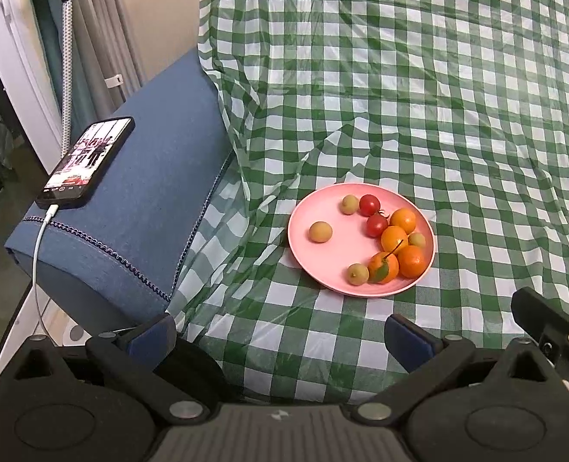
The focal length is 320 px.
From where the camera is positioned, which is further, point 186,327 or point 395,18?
point 395,18

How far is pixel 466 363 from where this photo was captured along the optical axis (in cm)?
7.6

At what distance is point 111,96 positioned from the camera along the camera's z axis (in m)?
0.754

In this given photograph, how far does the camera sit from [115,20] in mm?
743

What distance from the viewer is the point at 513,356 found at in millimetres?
71

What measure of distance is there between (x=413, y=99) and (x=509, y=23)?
0.356m

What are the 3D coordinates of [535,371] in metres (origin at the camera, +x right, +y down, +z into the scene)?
(0.073, 0.040, 0.064)

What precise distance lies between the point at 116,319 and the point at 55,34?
0.817 metres

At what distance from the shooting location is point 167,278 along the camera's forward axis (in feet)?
1.101

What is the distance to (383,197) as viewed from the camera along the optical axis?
470 mm

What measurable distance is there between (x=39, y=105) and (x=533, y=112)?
1.410 meters

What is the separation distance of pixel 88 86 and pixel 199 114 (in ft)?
1.768

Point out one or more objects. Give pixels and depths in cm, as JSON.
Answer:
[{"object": "blue armrest", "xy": [140, 218], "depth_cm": 31.2}, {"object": "pink plate", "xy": [325, 248], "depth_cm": 42.5}, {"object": "checked cloth", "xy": [420, 102], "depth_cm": 60.3}, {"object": "phone", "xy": [88, 158], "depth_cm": 31.6}]

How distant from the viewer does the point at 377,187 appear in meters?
0.471

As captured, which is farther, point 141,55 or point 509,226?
point 141,55

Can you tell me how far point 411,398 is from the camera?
62 millimetres

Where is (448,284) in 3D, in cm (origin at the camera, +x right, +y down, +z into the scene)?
(21.5, 6.8, 37.7)

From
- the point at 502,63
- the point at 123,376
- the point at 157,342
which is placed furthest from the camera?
the point at 502,63
